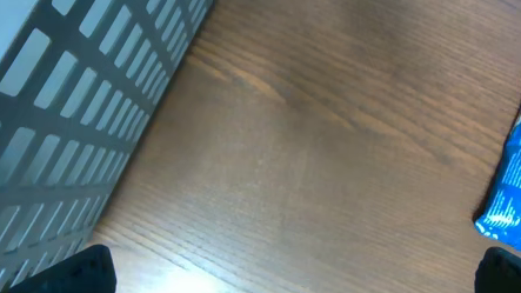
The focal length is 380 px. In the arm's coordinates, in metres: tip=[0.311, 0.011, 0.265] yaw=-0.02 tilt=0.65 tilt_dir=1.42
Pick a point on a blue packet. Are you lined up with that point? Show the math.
Blue packet: pixel (511, 220)
Spot straight below the gripper: (262, 222)
Error right in the picture ≈ 0.236 m
Error up in the picture ≈ 0.003 m
Picture right, in the arm's axes = (cos(yaw), sin(yaw)) = (cos(-0.02), sin(-0.02)) = (1.000, -0.020)
Picture up, in the arm's axes = (-sin(yaw), cos(yaw)) = (0.020, 1.000)
Move = error right × picture right + error up × picture up = 0.236 × (1.000, -0.020) + 0.003 × (0.020, 1.000) = (0.236, -0.002) m
Target = tip + move = (0.311, 0.011) + (0.236, -0.002) = (0.547, 0.009) m
Length of the move = √(0.236² + (-0.002)²) = 0.236 m
Lined up (within 0.02 m)? 0.236 ≥ 0.02, so no
